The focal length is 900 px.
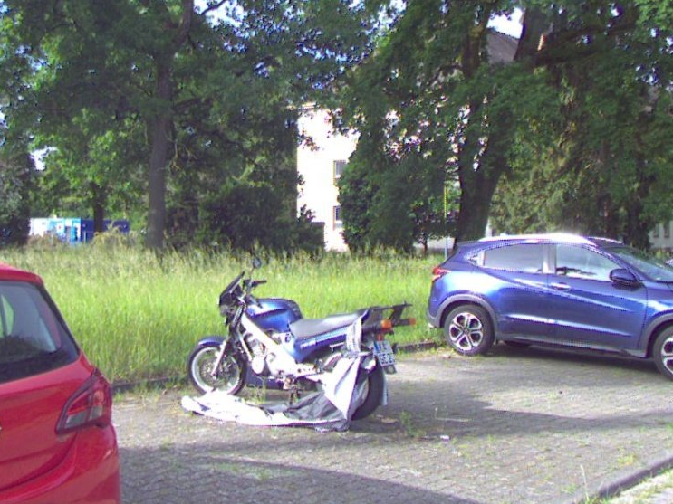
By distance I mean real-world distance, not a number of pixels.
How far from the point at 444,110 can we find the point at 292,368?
25.4 metres

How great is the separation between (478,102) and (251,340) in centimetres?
3078

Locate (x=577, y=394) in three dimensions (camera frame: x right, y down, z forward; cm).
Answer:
(231, 136, 963)

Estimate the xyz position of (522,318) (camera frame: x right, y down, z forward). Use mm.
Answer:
(2268, 796, 12126)

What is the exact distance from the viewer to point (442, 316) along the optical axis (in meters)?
12.7

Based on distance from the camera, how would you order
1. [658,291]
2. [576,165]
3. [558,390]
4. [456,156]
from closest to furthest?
[558,390], [658,291], [456,156], [576,165]

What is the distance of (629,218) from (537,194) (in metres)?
5.07

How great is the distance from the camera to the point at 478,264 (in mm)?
12552

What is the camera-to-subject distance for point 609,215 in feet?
165

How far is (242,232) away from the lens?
3606 cm

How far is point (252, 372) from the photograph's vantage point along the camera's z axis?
26.5 feet

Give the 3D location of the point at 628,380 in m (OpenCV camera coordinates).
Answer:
(3.10, 1.34, 10.73)

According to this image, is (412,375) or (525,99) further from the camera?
(525,99)

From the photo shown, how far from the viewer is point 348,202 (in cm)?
5470

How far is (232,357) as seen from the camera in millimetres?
8422

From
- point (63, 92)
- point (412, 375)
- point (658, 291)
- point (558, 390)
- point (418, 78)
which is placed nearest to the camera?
point (558, 390)

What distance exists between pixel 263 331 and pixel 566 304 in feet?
16.7

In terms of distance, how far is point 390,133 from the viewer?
3506 centimetres

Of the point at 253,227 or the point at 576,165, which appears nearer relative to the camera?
the point at 253,227

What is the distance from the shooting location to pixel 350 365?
7.40 m

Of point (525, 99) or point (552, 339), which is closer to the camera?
point (552, 339)

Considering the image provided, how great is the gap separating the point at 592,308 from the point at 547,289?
589mm

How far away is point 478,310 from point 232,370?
499cm
